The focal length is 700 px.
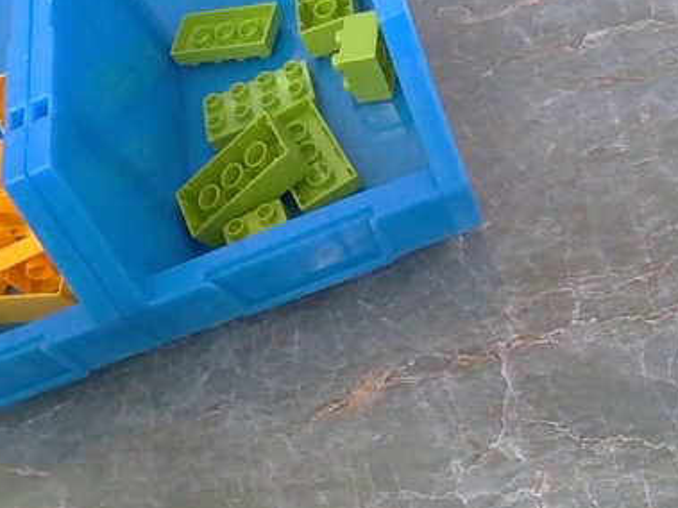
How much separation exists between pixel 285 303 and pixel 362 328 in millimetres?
43

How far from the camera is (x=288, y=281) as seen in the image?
0.299m

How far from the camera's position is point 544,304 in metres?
0.291

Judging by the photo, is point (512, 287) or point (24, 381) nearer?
point (512, 287)

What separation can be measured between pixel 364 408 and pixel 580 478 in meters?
0.093

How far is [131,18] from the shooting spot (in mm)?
397

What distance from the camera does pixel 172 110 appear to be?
0.403 metres

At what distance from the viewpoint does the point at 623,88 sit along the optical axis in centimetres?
32.9

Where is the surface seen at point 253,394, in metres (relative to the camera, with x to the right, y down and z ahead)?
(-0.039, 0.065, 0.319)

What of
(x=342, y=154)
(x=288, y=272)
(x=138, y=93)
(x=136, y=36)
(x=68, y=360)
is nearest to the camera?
(x=288, y=272)

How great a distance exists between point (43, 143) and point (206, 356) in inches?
4.78

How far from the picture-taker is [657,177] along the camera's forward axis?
301mm

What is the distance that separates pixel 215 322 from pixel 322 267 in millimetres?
58

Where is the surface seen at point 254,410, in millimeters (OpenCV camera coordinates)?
(-38, 71, 315)

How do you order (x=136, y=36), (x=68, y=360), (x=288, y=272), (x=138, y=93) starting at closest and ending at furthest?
(x=288, y=272), (x=68, y=360), (x=138, y=93), (x=136, y=36)

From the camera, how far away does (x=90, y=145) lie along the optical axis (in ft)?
0.980

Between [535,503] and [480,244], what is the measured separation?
11.7 centimetres

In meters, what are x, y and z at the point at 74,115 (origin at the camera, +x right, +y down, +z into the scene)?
(-0.108, -0.056, 0.297)

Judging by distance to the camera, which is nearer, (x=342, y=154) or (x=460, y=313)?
(x=460, y=313)

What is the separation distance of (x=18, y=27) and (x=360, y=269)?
0.597 feet

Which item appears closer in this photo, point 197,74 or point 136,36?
point 136,36

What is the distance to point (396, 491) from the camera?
0.900 ft

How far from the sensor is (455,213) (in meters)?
0.281
